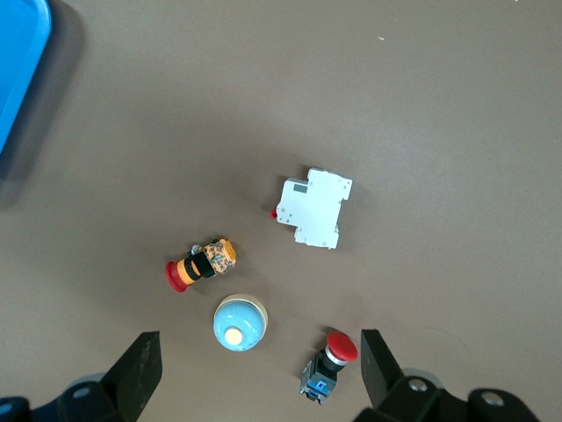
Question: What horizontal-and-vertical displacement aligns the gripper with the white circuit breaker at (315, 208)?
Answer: Right 0.046m / up 0.042m

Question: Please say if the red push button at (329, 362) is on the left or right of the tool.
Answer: Right

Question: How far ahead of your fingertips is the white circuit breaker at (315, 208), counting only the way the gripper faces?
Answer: 0.188m

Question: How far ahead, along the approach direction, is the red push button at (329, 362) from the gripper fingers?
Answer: 0.198m

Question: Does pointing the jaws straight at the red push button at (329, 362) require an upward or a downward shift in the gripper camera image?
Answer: Down

